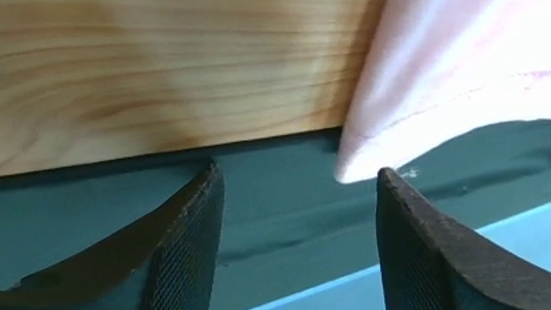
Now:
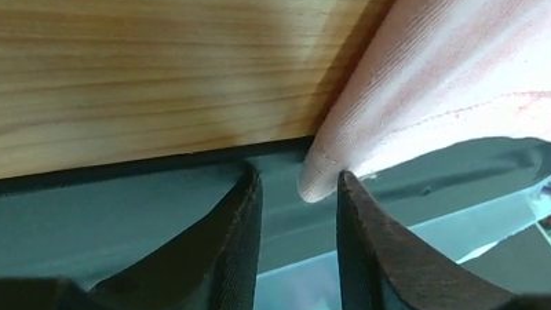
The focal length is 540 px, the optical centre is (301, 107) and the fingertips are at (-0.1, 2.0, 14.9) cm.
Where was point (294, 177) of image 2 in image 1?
[329, 167]
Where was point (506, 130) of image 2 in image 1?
[519, 112]
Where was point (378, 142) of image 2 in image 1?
[402, 124]
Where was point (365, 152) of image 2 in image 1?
[393, 134]
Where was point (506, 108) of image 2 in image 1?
[513, 88]
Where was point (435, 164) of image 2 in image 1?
[466, 160]
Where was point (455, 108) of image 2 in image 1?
[465, 89]
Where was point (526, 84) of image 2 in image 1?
[526, 64]
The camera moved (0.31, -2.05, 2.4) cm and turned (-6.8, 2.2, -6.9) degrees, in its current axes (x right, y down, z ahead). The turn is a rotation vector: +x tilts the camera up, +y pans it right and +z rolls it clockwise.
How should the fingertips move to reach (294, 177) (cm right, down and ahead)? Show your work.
Same point in image 1: (329, 167)
Lens distortion: small
Without the rotation = (329, 167) rotated by (6.8, -2.2, 6.9) degrees = (305, 104)
Parallax in y = 104 − 177 = -73 px
Pixels from centre = 104 − 107 = -3 px
Depth = (focal length × move down − pixels from centre × move ahead) / parallax = (540 × (-2.05) − (-3) × 2.4) / (-73) = (-1107 − (-7.2)) / (-73) = -1099.8 / (-73) = 15.1 cm
Right of the camera = (x − centre x) × depth / focal length = (294 − 301) × 15.1 / 540 = -0.2 cm
Down from the camera = (y − centre y) × depth / focal length = (177 − 107) × 15.1 / 540 = 2.0 cm
From the fingertips = (right, down, depth) − fingertips = (-0.2, 2.0, 15.1) − (-0.1, 2.0, 14.9) = (-0.1, 0.0, 0.2) cm
Between the fingers? yes
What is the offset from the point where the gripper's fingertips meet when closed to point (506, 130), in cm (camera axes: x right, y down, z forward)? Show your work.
Same point in image 1: (519, 112)
Lens distortion: small
Without the rotation = (519, 112) rotated by (6.8, -2.2, 6.9) degrees = (498, 73)
Parallax in y = 73 − 130 = -57 px
Pixels from centre = 73 − 107 = -34 px
Depth = (focal length × move down − pixels from centre × move ahead) / parallax = (540 × (-2.05) − (-34) × 2.4) / (-57) = (-1107 − (-81.6)) / (-57) = -1025.4 / (-57) = 18.0 cm
Right of the camera = (x − centre x) × depth / focal length = (506 − 301) × 18.0 / 540 = 6.8 cm
Down from the camera = (y − centre y) × depth / focal length = (130 − 107) × 18.0 / 540 = 0.8 cm
From the fingertips = (right, down, depth) − fingertips = (6.8, 0.8, 18.0) − (-0.1, 2.0, 14.9) = (6.9, -1.2, 3.1) cm
Between the fingers? no
